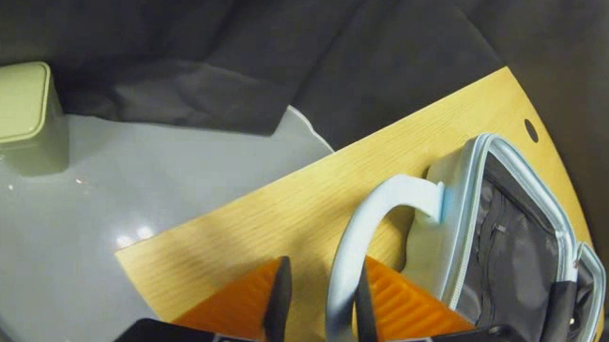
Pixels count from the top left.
Query: Estimate the distance between the camera and the spot at (327,114). Use a full sentence.
Result: Relative to the camera, the spot at (327,114) sits at a depth of 99.1 cm.
Query: what's the gap in depth from the spot at (416,221) to the spot at (357,14)
Use a full sentence.
Result: The depth of the spot at (357,14) exceeds that of the spot at (416,221) by 45.8 cm.
Query: Estimate depth: the spot at (263,257). Use a full sentence.
Result: The range from the camera to the spot at (263,257) is 14.4 cm.
Query: So which is further, the spot at (232,49) or the spot at (398,73)? Use a full sentence.
Result: When the spot at (232,49) and the spot at (398,73) are compared by camera distance, the farther is the spot at (398,73).
Query: What distance separates the spot at (263,257) from the spot at (232,49)? Use a full sentence.
Result: distance from the spot at (263,257) to the spot at (232,49) is roughly 61.6 cm
Query: How far away from the viewer does the spot at (408,40) sit? Use a full sentence.
Result: The spot at (408,40) lies at roughly 65.0 cm from the camera.
Query: How far is the spot at (357,14) from the spot at (408,40)? Use a full sentence.
Result: The spot at (408,40) lies at a distance from the spot at (357,14) of about 14.9 cm.
